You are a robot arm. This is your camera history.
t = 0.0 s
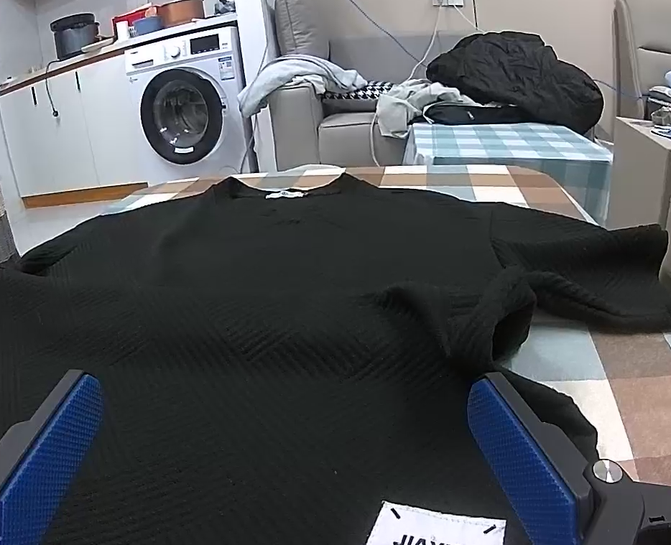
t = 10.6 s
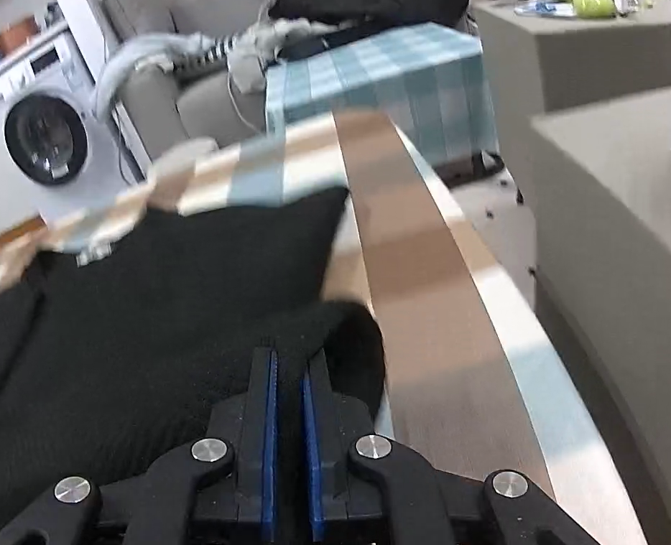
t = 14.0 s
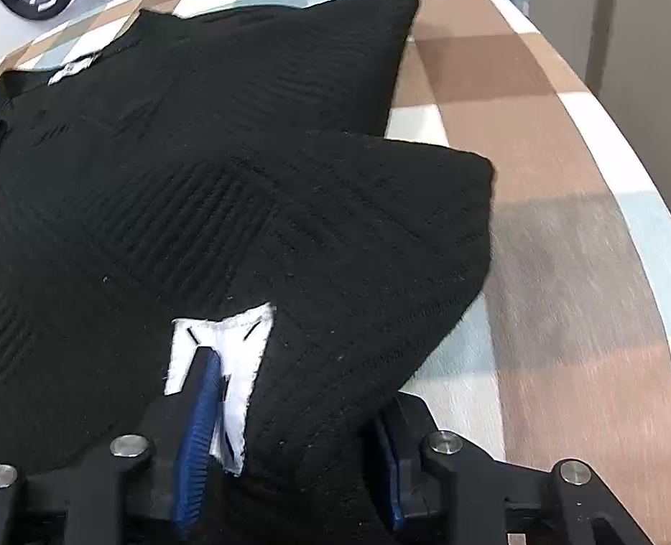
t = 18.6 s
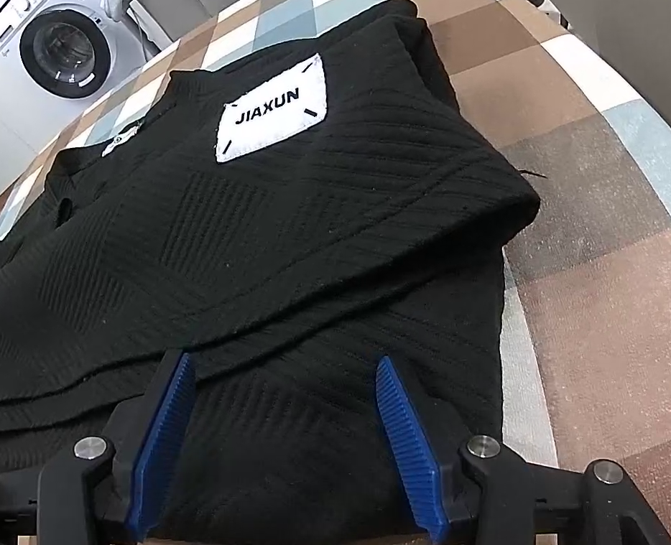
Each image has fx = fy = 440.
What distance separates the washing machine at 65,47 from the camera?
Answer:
It's about 1.76 m away.
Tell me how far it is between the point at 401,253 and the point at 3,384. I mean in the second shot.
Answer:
~0.36 m
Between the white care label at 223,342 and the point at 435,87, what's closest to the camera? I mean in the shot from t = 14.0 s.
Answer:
Closer: the white care label at 223,342
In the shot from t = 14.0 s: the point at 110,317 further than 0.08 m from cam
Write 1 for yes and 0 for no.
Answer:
1
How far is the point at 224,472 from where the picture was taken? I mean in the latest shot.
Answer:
I'd estimate 0.14 m.
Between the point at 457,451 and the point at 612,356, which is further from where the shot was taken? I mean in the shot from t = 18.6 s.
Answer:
The point at 612,356, I'd say.
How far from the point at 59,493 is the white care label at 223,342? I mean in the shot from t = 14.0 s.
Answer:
Approximately 0.07 m.
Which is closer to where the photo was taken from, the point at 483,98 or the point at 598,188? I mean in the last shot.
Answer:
The point at 598,188, I think.
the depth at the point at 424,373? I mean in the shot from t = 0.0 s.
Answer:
It's about 0.24 m away.
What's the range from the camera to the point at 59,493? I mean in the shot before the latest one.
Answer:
0.06 m or so.
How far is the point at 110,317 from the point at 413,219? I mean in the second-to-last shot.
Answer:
Just about 0.11 m.
